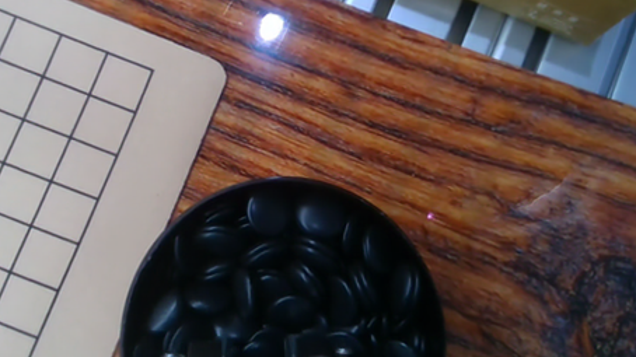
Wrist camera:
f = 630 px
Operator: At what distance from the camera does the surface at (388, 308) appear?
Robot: ~26.3 cm
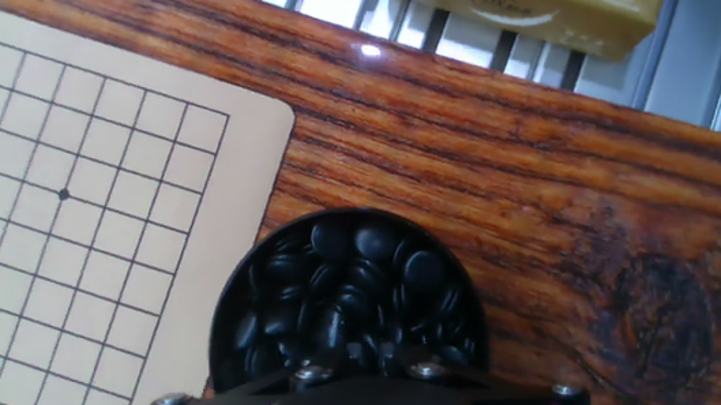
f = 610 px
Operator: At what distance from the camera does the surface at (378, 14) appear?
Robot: ~34.5 cm
